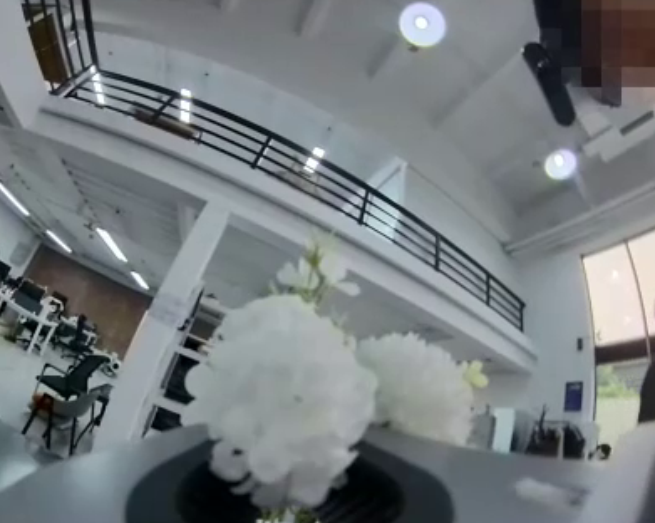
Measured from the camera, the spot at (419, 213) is 3.9 m away.
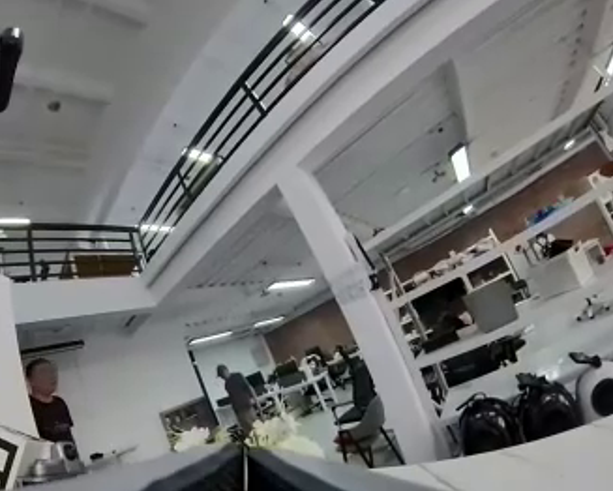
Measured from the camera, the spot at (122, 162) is 4.2 m away.
